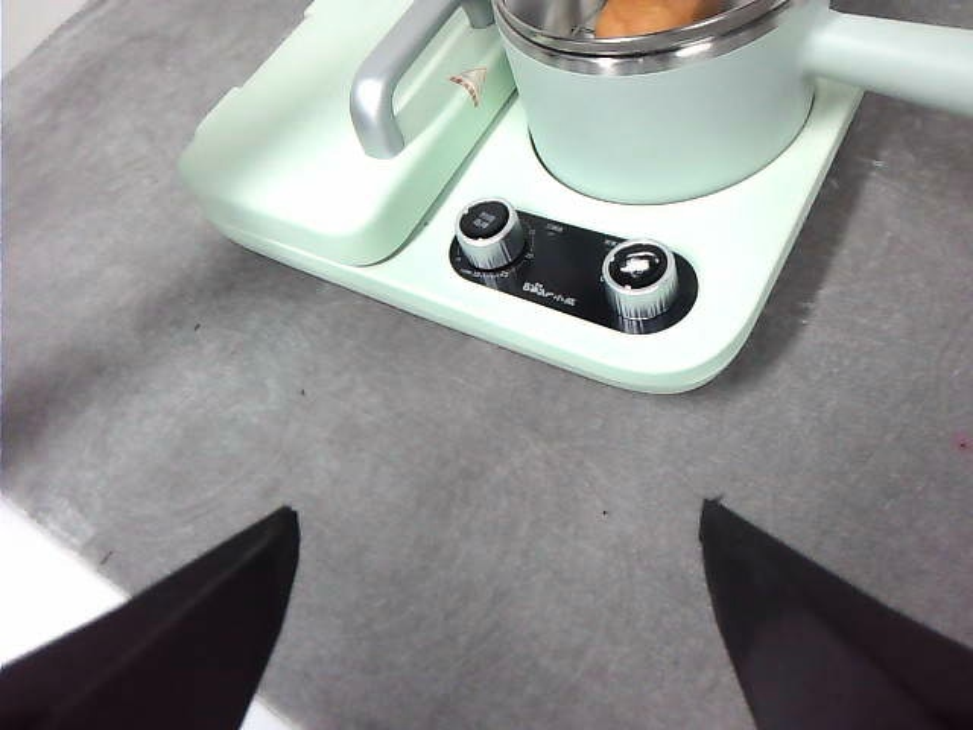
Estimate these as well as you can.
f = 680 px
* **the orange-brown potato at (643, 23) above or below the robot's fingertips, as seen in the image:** Above.
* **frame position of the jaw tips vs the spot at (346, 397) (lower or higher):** Lower.
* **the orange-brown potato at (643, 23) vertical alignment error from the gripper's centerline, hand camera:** 10.2 cm up.
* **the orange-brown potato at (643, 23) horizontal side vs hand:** Right.
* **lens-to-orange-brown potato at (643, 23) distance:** 30.5 cm.
